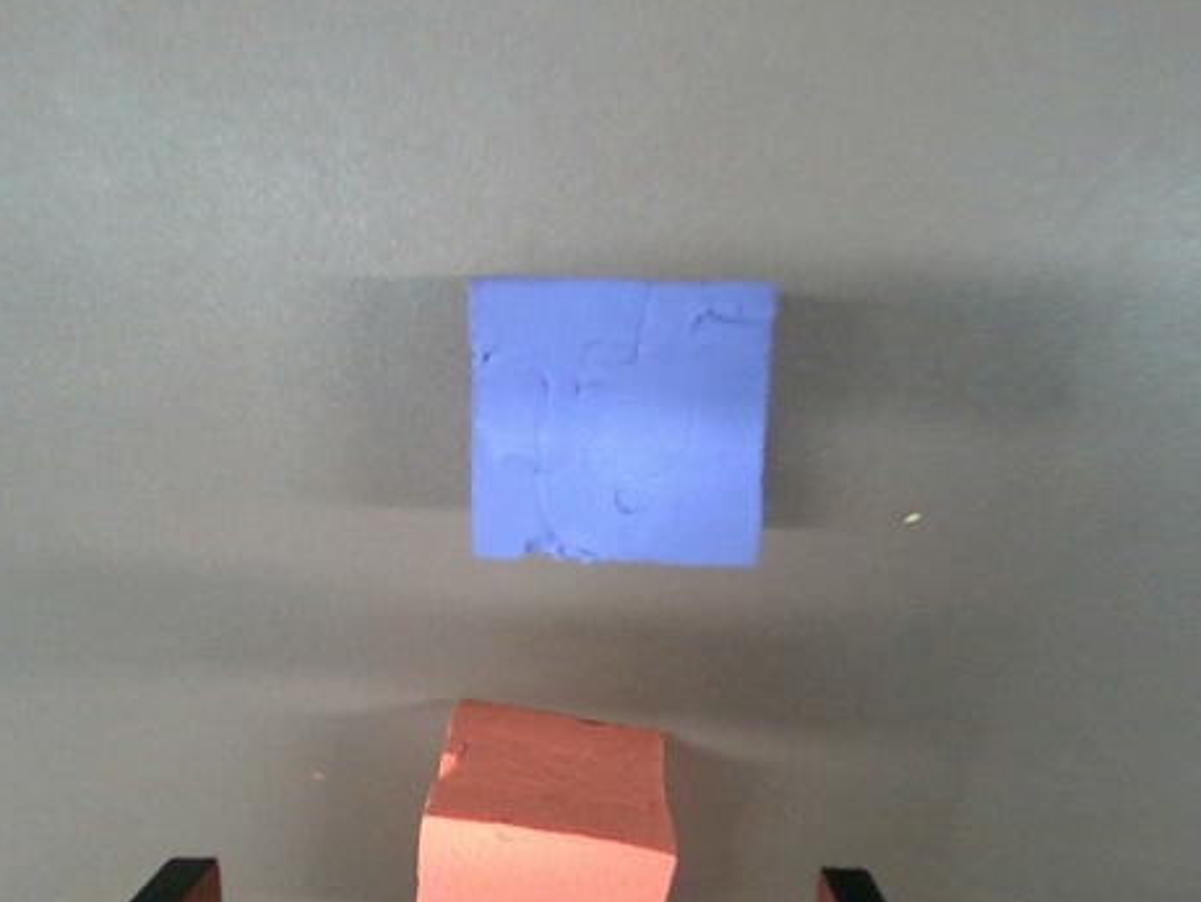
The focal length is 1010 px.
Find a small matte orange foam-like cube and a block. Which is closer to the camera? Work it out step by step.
Small matte orange foam-like cube: pixel (543, 832), depth ~ 23.4 cm
Block: pixel (618, 389), depth ~ 20.8 cm
Compare the depths: 20.8 < 23.4
Closer to the camera: block
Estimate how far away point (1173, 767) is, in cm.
28.9
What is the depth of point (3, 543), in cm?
27.9
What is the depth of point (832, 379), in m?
0.26
